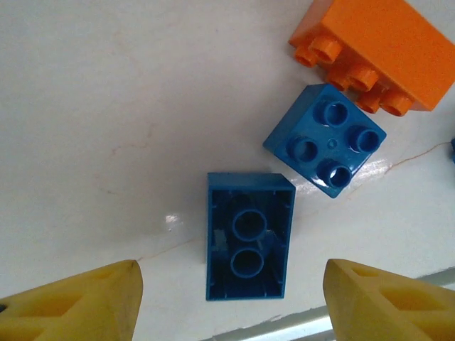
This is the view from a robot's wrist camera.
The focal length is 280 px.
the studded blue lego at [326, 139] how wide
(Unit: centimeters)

About 3.5 cm.

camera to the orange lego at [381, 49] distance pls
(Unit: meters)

0.084 m or so.

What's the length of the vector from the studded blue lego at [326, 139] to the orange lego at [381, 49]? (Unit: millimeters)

Around 33 mm.

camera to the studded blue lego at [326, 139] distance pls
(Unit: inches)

Estimated at 4.0 in.

